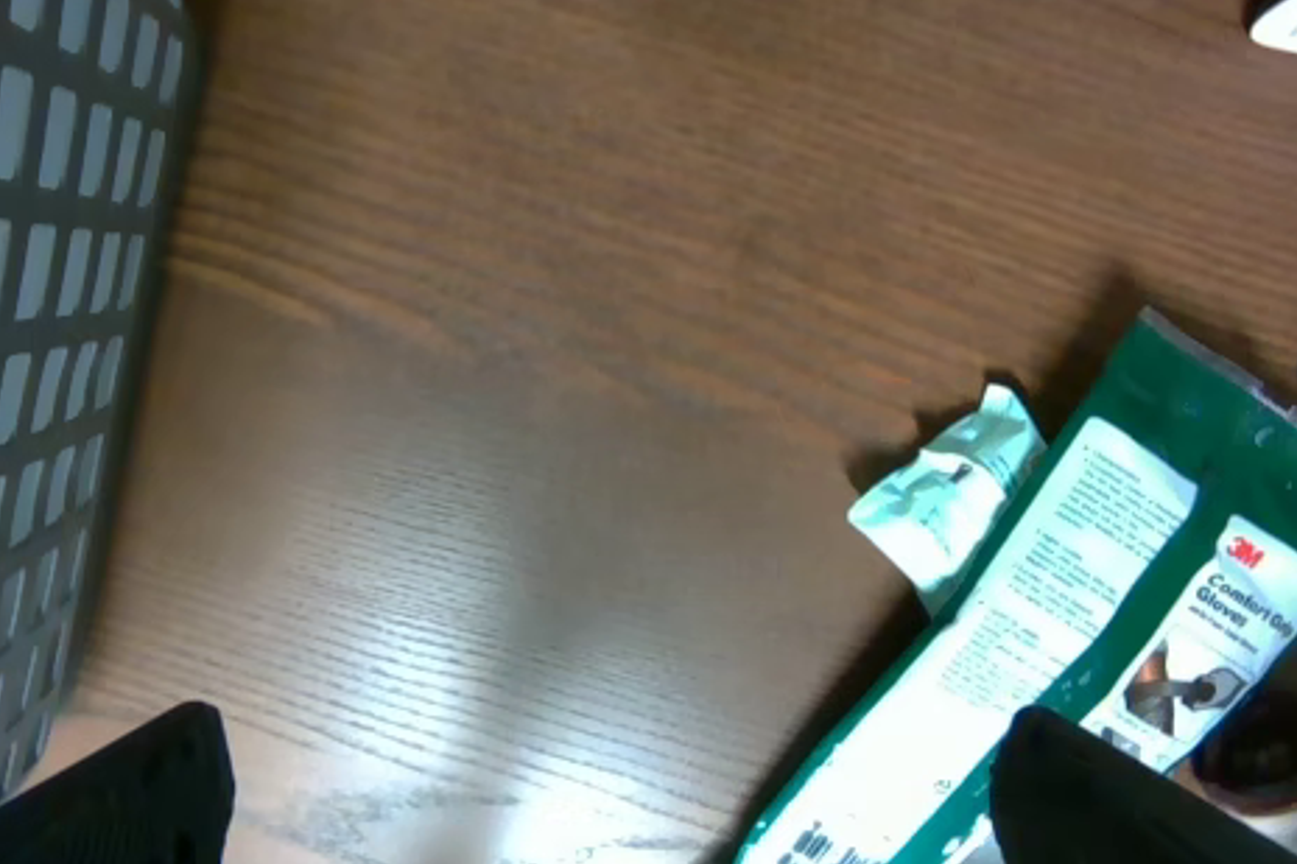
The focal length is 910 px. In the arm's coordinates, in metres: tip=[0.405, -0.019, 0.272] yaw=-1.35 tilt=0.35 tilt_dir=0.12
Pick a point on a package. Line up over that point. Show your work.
Package: pixel (923, 515)
Going straight down, the gripper lands at: (573, 440)
Offset right in the picture ~ 0.137 m
Offset up in the picture ~ -0.026 m
Picture right, in the arm's axes = (cos(yaw), sin(yaw)) = (cos(-1.35), sin(-1.35)) = (0.219, -0.976)
Picture up, in the arm's axes = (-sin(yaw), cos(yaw)) = (0.976, 0.219)
Move = offset right * picture right + offset up * picture up = 0.137 * (0.219, -0.976) + (-0.026) * (0.976, 0.219) = (0.005, -0.139) m
Goal = tip + move = (0.405, -0.019) + (0.005, -0.139) = (0.410, -0.158) m
Length of the move = sqrt(0.005**2 + (-0.139)**2) = 0.139 m
Lined up to begin with (within 0.02 m)? 0.139 >= 0.02, so no
